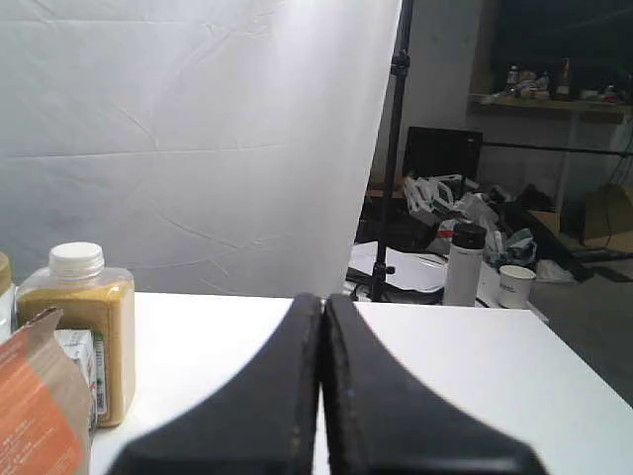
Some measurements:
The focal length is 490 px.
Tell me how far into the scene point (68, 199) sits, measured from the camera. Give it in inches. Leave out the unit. 40.6
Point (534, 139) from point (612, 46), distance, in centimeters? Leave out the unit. 98.0
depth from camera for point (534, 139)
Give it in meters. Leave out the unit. 4.560
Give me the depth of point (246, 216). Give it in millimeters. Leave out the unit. 1079
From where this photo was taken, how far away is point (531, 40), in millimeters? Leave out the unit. 4300
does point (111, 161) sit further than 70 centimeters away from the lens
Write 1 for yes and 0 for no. 1
